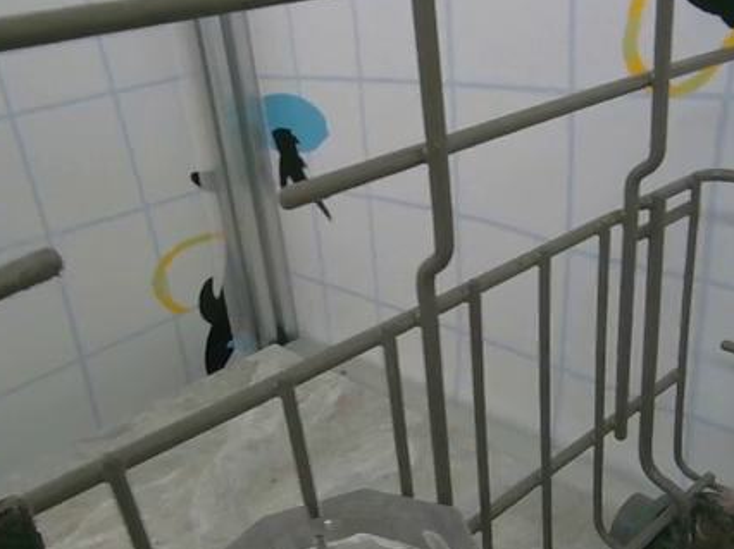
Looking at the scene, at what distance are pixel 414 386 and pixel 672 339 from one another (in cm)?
18.4

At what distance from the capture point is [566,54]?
1.034 ft

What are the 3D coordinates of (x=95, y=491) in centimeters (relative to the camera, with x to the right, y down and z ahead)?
(-15.5, 12.4, 37.5)

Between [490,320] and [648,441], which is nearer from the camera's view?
[648,441]

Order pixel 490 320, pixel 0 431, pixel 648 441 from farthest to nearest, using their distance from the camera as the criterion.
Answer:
pixel 0 431 → pixel 490 320 → pixel 648 441

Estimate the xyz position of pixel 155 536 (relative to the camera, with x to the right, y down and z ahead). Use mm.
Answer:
(-108, 134, 337)

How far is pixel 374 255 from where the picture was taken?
1.525 ft

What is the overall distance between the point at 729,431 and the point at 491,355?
138 mm

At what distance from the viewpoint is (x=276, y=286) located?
0.547 metres

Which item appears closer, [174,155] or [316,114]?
[316,114]

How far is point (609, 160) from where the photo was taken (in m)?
0.318

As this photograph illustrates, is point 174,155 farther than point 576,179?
Yes

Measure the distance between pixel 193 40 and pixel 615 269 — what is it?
326 mm

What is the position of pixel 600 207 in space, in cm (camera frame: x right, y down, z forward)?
(11.2, -3.2, 32.9)

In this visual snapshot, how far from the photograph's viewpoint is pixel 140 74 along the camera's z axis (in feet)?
1.521

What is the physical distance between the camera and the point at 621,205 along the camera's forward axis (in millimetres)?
321

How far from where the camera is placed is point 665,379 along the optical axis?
27.7 centimetres

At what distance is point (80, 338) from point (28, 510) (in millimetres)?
417

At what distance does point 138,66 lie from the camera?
461mm

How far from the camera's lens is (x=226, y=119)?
0.487 m

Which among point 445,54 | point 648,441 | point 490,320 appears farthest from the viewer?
point 490,320

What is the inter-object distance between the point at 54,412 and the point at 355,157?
280 mm

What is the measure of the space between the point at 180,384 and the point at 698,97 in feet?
1.380
